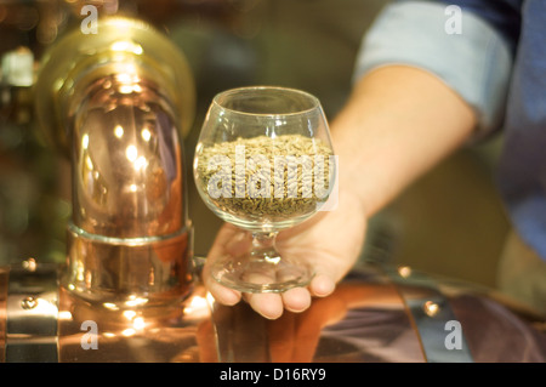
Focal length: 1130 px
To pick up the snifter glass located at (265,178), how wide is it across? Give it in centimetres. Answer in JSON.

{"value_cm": 9.3}

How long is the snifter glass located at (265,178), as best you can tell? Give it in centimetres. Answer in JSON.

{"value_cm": 13.7}

